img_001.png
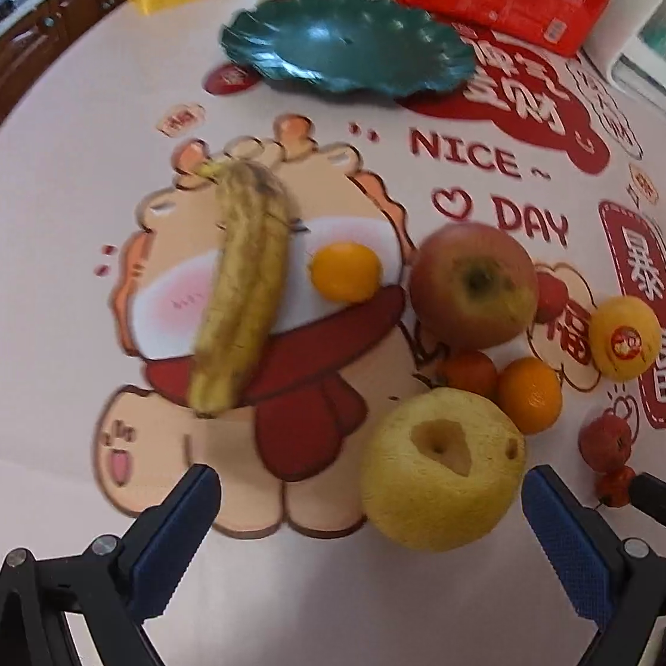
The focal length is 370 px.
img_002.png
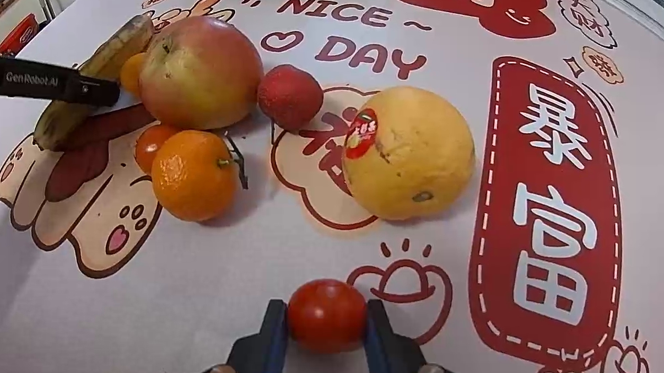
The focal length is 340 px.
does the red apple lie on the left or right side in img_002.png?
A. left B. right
A
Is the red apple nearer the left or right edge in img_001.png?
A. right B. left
A
